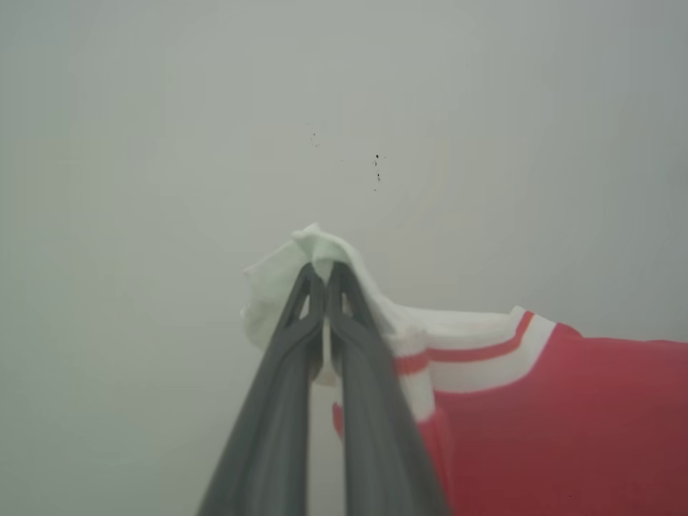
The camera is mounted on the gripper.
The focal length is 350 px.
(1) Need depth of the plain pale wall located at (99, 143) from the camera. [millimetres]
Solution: 432 millimeters
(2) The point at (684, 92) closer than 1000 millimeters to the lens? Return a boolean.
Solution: true
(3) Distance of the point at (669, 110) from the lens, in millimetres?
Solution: 518 millimeters
